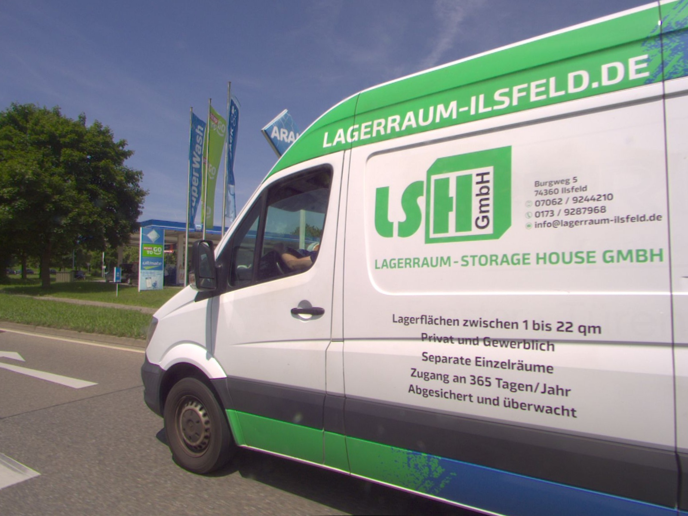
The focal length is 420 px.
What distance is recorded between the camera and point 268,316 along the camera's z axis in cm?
272

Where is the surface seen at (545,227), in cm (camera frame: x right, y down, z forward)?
(91, -13, 187)

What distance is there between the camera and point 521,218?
194 centimetres

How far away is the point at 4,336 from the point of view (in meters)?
9.82

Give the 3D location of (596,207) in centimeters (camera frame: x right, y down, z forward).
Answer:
(109, -21, 177)

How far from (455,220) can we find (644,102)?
35.6 inches

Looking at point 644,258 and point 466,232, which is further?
point 466,232

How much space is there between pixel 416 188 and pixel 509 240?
0.57 metres

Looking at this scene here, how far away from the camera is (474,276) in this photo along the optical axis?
2040 millimetres

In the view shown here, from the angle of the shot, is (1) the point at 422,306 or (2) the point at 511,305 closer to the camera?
(2) the point at 511,305

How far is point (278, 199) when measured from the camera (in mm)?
2793

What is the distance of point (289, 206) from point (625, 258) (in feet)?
6.23

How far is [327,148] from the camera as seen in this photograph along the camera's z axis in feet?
8.63

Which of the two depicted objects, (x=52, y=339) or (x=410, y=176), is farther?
(x=52, y=339)

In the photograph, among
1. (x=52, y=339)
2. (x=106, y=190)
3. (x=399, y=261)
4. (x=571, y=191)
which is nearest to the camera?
(x=571, y=191)

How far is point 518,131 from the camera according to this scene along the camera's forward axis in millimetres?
2005

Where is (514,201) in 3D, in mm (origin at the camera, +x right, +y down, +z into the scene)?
(810, -254, 1967)

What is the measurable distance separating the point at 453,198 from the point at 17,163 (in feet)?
99.5

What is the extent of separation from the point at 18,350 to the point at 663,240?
32.4 ft

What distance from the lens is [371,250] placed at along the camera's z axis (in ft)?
7.75

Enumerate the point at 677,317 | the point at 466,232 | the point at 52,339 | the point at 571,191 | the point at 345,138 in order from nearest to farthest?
1. the point at 677,317
2. the point at 571,191
3. the point at 466,232
4. the point at 345,138
5. the point at 52,339

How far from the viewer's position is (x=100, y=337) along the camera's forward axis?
9183 millimetres

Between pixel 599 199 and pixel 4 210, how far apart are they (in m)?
29.4
